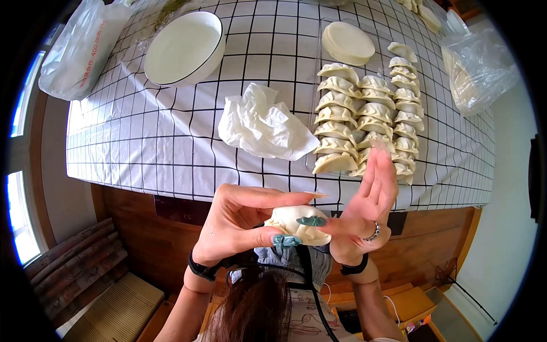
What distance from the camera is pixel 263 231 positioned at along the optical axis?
13.2 centimetres

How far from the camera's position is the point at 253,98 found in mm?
214

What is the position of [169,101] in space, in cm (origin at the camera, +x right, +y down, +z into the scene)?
(-17.5, -12.8, 23.2)

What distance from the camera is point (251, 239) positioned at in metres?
0.136

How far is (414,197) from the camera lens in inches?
9.67

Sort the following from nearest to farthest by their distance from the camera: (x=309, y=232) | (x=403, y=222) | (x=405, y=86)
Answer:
1. (x=309, y=232)
2. (x=405, y=86)
3. (x=403, y=222)

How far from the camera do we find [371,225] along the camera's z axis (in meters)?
0.123

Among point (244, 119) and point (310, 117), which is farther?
point (310, 117)

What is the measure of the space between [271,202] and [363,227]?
0.251ft

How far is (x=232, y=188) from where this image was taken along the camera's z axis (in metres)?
0.154

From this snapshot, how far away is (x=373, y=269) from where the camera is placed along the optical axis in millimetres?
285

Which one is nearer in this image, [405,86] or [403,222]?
[405,86]

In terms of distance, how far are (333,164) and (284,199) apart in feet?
0.379

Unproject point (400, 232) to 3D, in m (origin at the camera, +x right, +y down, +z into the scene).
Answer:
(0.519, 0.223, 0.562)

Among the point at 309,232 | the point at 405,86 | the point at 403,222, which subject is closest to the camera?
the point at 309,232

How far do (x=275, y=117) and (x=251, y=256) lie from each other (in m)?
0.187

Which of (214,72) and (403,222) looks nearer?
(214,72)

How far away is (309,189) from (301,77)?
0.548 feet

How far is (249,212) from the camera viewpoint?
174mm

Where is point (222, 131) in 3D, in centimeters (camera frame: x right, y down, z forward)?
(-7.1, -6.3, 22.2)

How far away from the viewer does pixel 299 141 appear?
23.2 centimetres

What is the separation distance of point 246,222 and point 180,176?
15.5cm

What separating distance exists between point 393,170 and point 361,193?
0.071m
